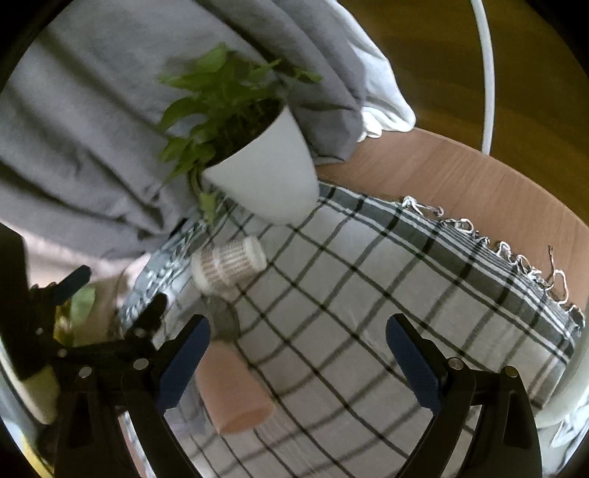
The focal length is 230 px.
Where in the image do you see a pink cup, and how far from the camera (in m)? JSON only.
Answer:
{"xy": [234, 393], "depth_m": 0.191}

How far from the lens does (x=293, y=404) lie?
216 millimetres

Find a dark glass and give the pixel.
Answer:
(223,320)

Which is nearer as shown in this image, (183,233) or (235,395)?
(235,395)

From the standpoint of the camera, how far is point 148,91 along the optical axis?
243 mm

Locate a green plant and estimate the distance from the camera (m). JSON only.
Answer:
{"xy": [265, 173], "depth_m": 0.249}

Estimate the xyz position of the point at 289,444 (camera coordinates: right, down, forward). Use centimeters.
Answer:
(-0.8, 22.2, 19.0)

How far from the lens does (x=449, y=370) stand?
0.197 ft

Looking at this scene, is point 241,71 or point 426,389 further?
point 241,71

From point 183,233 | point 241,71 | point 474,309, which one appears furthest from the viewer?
point 183,233

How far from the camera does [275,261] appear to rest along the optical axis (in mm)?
324

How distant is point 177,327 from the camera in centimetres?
35.2

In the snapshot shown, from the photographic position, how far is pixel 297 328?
261 mm

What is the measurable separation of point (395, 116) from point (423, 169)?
0.443ft

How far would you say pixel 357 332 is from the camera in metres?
0.23

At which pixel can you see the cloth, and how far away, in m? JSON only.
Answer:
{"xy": [405, 294], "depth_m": 0.222}

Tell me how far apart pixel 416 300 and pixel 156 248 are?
1.580 ft

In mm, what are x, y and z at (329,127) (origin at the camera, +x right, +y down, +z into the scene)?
(54, -206, 330)

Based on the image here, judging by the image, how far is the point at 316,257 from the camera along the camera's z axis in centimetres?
29.6

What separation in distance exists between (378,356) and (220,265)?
8.86 inches

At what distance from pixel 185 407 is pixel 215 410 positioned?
0.506 ft
